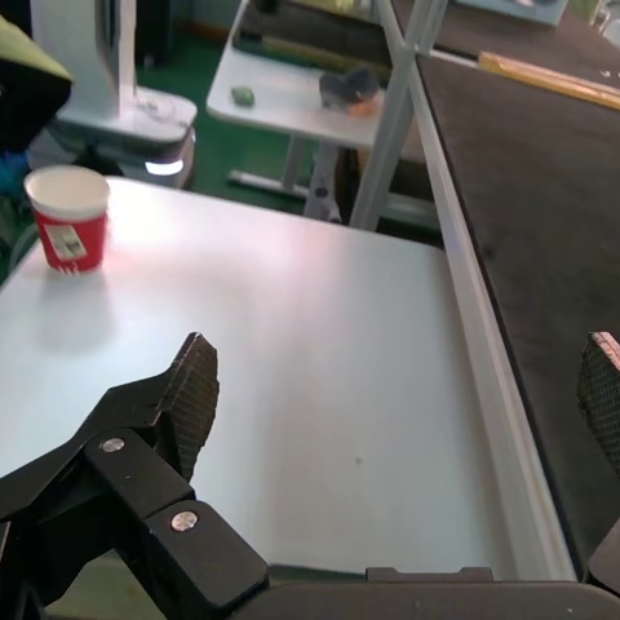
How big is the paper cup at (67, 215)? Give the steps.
Actual span ≈ 12.7 cm
Edge pixels: (67, 165), (67, 271)
Span in pixels = 271 - 165 = 106 px
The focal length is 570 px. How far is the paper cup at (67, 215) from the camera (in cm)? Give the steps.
Depth = focal length · actual span / span in pixels = 570 · 12.7 / 106 = 68.3 cm
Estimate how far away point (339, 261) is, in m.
0.851
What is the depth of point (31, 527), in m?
0.087
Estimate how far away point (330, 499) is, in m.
0.551
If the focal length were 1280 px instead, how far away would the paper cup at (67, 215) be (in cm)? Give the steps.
Depth = focal length · actual span / span in pixels = 1280 · 12.7 / 106 = 153.4 cm
